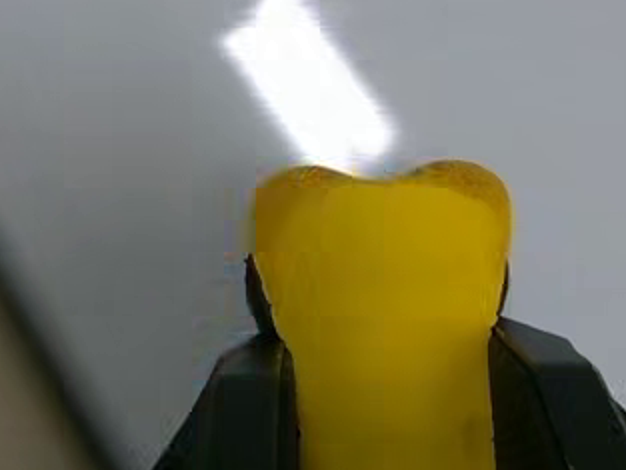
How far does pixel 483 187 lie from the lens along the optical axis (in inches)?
4.04

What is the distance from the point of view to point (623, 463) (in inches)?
2.64

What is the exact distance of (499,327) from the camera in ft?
0.312

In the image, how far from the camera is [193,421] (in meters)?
0.082

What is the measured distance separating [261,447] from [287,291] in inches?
1.10

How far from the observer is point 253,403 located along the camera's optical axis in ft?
0.256

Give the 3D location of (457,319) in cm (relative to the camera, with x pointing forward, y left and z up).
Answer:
(9.3, -1.7, -1.0)

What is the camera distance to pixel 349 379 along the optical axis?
0.089 m

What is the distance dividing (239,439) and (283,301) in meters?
0.026

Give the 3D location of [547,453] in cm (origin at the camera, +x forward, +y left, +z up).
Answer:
(7.1, -2.1, -2.0)

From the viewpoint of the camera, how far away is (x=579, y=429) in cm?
7.0

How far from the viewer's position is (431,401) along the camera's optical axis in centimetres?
8.9

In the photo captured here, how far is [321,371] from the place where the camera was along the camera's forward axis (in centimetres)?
9.0

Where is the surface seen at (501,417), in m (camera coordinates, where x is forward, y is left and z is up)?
(0.087, -0.021, -0.020)
